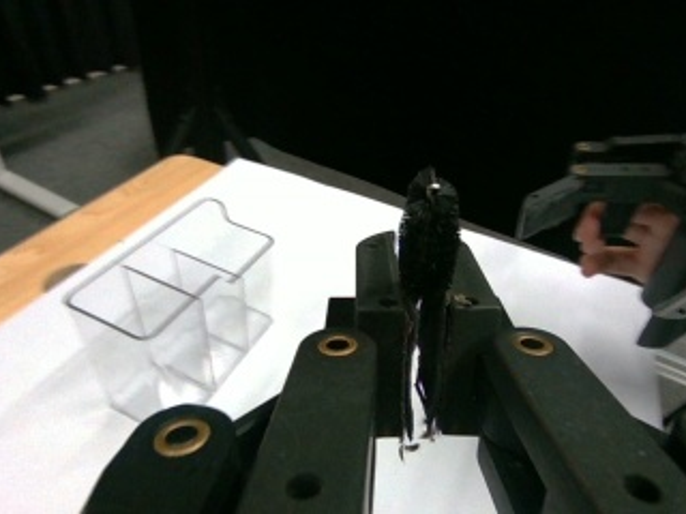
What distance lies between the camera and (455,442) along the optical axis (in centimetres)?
32.6

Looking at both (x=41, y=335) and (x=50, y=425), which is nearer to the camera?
(x=50, y=425)

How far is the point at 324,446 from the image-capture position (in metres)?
0.05

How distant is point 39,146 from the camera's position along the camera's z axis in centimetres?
179.7

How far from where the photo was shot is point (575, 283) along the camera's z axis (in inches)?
18.60

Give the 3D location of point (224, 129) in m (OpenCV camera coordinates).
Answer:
(-0.367, -0.396, 1.462)

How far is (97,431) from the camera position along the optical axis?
31.4cm

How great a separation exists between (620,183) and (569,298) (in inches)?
9.49

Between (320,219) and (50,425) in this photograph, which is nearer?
(50,425)

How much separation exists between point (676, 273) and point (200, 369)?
0.30m

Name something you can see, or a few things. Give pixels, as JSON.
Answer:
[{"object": "thin black brush", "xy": [429, 240]}]

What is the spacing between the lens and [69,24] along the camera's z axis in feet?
6.92

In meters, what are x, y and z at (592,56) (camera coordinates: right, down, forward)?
(0.586, -0.470, 1.058)

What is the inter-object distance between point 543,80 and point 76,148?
1.66m

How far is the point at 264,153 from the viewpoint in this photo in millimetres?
1775

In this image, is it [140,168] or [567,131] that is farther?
[140,168]

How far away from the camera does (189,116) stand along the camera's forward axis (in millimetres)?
1421

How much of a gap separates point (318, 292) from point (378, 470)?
0.17 metres
